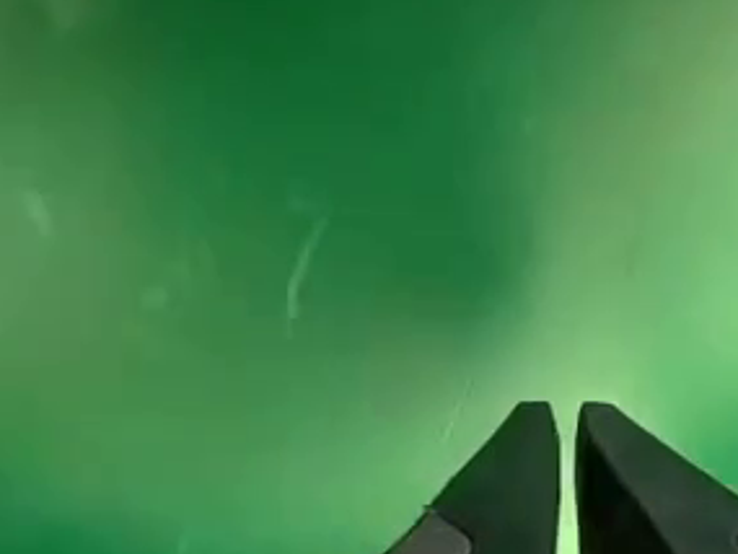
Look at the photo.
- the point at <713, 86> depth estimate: 104 millimeters.
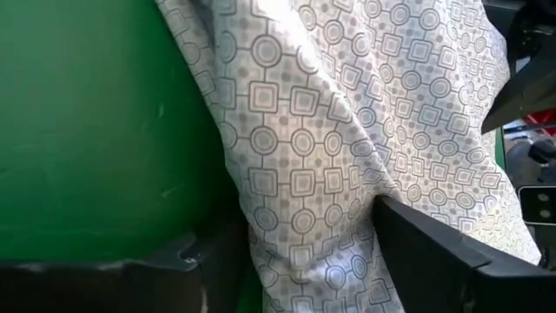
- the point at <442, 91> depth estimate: 129 millimeters.
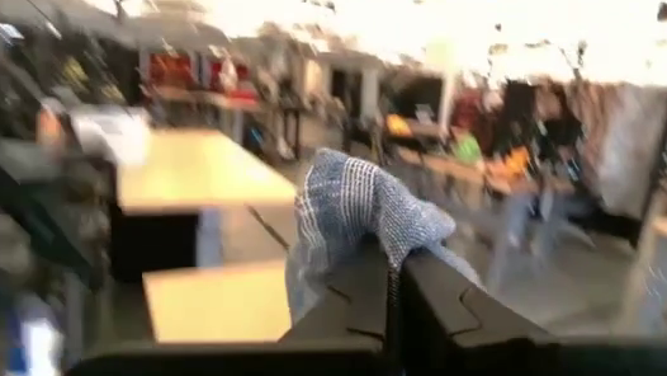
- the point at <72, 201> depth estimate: 272 millimeters.
